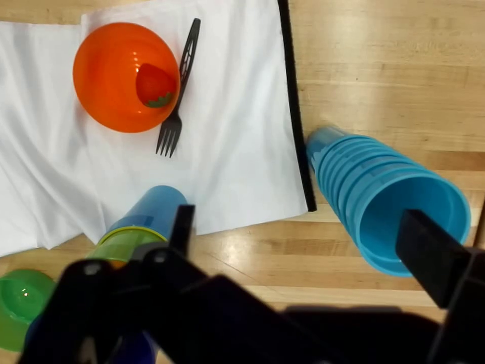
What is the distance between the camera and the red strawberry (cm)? 41.5
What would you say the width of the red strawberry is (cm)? 4.4
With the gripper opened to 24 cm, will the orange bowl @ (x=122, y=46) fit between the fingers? Yes.
